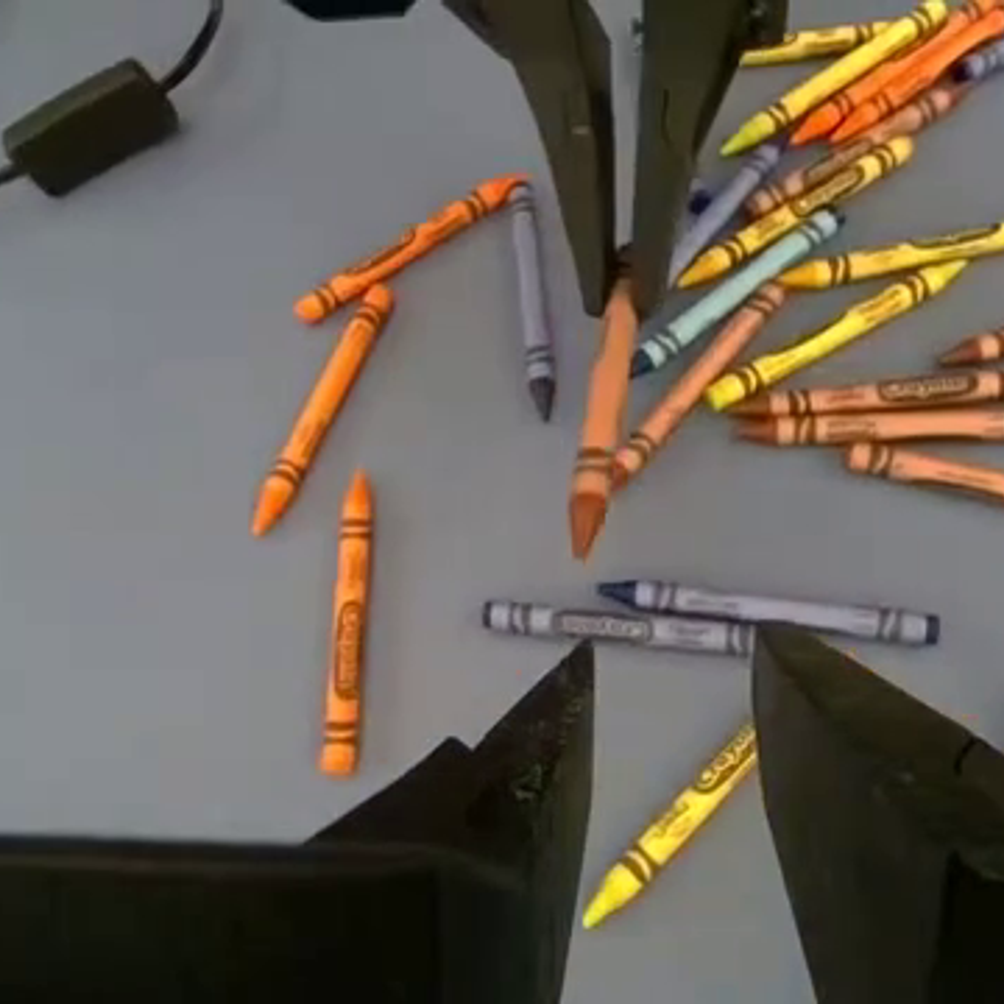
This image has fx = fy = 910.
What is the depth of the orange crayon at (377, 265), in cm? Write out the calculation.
Actual size ≈ 9.0 cm
Edges: (298, 316), (520, 176)
Size in pixels = √((520 − 298)² + (316 − 176)²) = 262 px
Distance from the camera = focal length × actual size / size in pixels = 910 × 9.0 / 262 = 31.3 cm
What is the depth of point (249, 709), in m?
0.261
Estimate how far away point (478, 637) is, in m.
0.261
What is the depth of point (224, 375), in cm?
30.7
